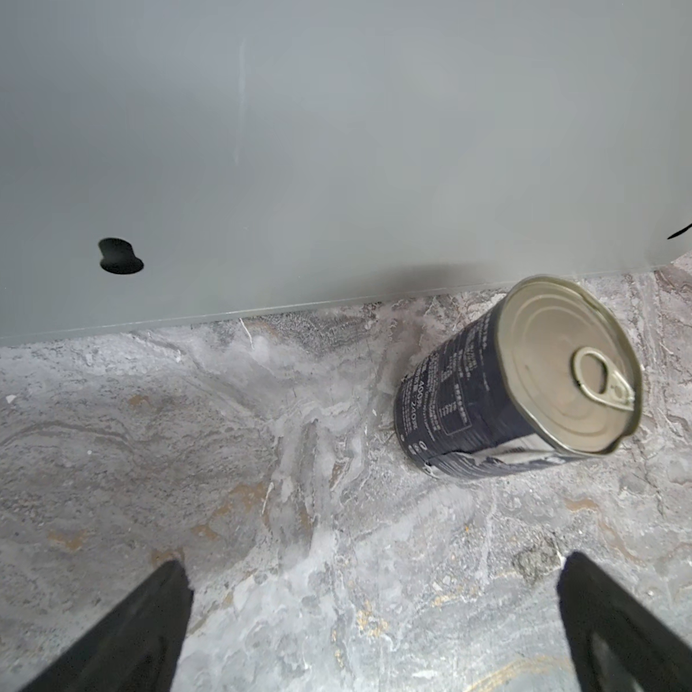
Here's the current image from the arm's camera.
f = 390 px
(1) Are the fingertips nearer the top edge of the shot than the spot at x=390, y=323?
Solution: No.
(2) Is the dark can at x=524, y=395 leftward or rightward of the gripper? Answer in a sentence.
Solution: With the gripper as reference, the dark can at x=524, y=395 sits to the right.
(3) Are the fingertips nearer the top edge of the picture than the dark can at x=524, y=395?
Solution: No.
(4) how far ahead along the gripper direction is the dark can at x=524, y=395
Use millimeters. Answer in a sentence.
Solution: Only counting the approach direction, the dark can at x=524, y=395 is forward of the fingertip plane by 64 mm.
